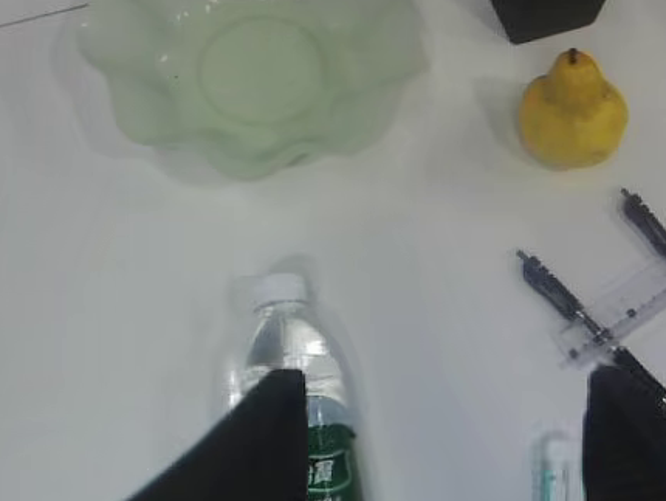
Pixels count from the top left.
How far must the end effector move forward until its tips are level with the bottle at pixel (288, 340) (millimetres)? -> Estimated 305 millimetres.
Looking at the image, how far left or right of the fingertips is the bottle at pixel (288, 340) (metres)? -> Best guess: 0.091 metres left.
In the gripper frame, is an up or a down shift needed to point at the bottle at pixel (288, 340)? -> Go down.
